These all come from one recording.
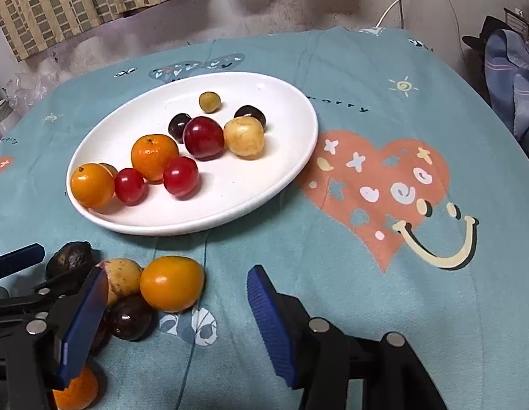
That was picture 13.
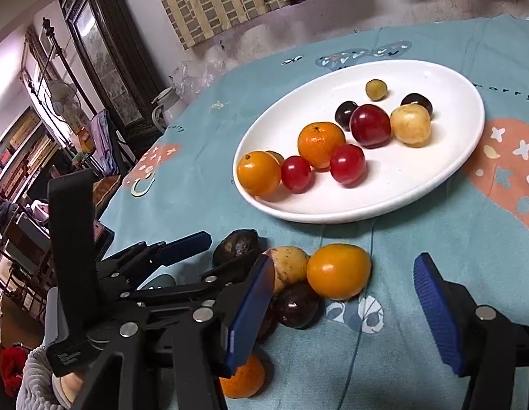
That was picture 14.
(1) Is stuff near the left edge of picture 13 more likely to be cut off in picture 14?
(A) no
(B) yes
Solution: A
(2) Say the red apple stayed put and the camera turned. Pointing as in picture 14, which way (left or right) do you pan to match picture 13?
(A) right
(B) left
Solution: A
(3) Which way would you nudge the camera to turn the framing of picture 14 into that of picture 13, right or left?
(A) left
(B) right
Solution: B
